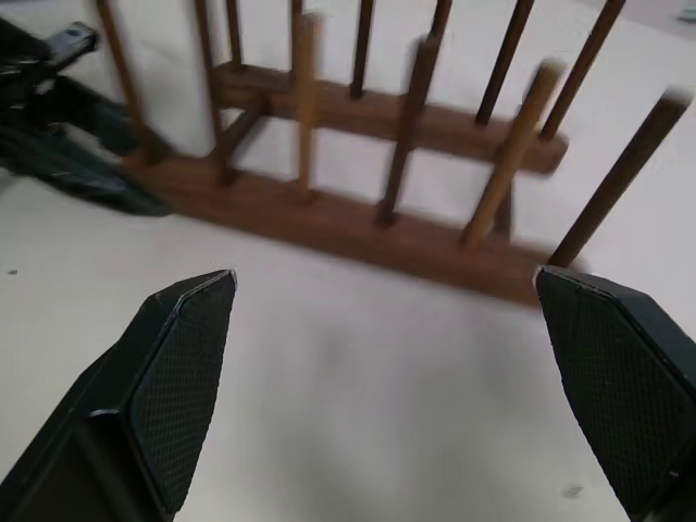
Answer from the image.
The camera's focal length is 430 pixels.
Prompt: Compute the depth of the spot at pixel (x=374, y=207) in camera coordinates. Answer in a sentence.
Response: It's 20.3 centimeters away.

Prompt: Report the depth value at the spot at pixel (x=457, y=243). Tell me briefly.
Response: About 19.3 centimeters from the camera.

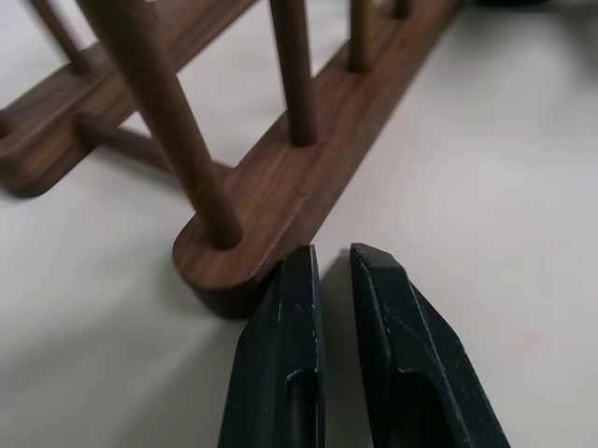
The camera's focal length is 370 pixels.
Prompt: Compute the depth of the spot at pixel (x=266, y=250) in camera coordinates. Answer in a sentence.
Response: It's 8.7 centimeters away.

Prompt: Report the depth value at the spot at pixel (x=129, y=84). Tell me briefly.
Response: About 5.7 centimeters from the camera.

